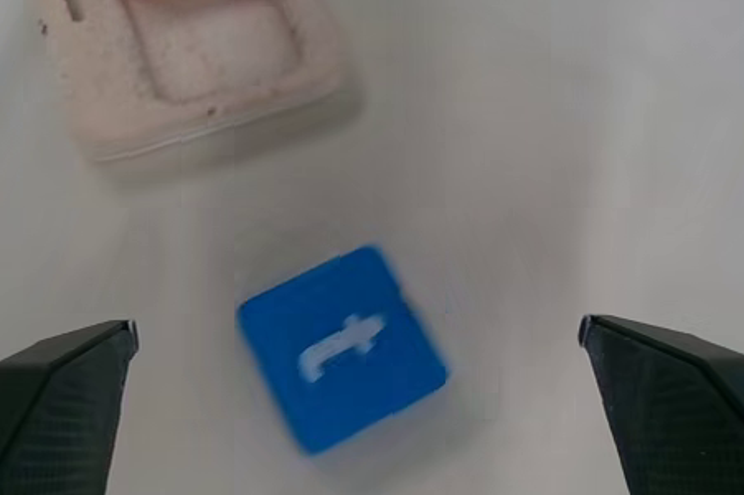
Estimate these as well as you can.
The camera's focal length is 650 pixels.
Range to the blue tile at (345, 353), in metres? approx. 0.120 m
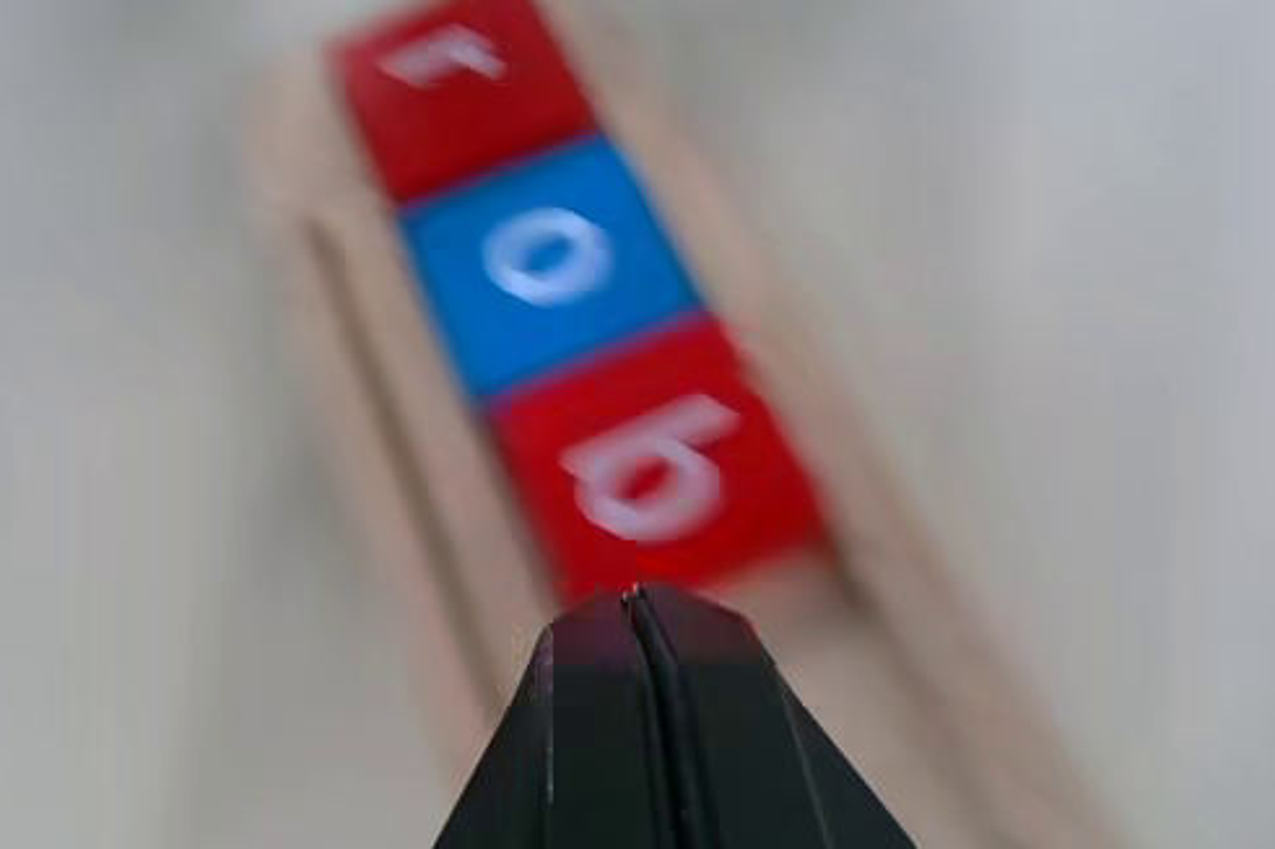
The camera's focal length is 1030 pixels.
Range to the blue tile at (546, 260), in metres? approx. 0.135 m
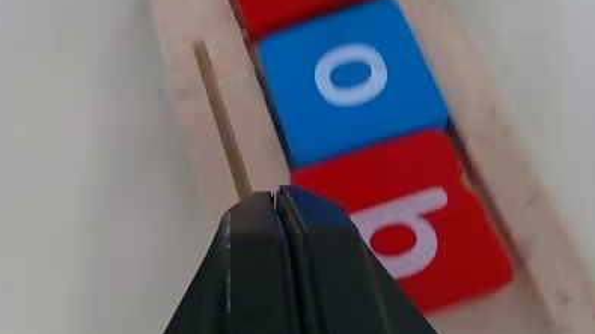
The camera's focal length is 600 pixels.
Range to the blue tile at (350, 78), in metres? approx. 0.130 m
